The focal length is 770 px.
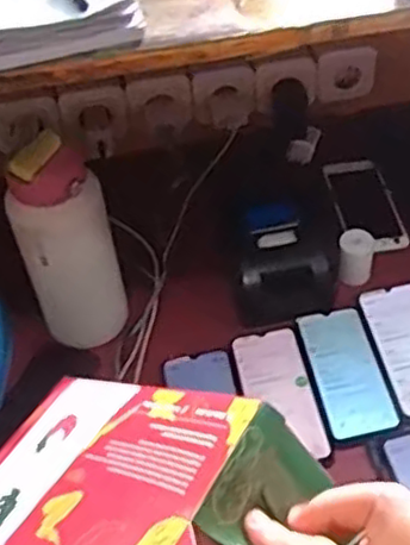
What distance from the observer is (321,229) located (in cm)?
87.5

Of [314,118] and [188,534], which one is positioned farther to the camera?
[314,118]

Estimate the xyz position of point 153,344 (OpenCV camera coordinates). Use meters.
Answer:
(-0.056, 0.079, 0.874)

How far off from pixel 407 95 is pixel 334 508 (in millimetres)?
791

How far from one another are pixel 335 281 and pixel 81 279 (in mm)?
282

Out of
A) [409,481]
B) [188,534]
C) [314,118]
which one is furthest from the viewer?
[314,118]

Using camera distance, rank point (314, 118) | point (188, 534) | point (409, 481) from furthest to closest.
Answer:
point (314, 118) > point (409, 481) > point (188, 534)

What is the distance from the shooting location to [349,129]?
1.01 meters

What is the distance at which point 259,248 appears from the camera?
0.85 m

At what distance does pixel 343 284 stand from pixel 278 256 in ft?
0.28

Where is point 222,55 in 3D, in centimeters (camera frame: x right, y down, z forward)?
(1.2, -14.8, 51.2)

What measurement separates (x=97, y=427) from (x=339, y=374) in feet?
1.48

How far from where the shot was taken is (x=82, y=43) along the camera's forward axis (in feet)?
1.63

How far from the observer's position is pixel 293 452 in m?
0.34

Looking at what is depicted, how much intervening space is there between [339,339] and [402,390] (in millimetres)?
90

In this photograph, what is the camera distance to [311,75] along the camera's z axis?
952 millimetres

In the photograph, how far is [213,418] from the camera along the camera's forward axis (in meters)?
0.35

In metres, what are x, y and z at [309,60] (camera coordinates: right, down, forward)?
(0.132, -0.269, 0.941)

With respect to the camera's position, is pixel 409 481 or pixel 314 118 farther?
pixel 314 118

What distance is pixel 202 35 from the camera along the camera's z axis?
20.36 inches

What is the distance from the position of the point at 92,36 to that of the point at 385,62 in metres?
0.58

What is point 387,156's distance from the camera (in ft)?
3.43
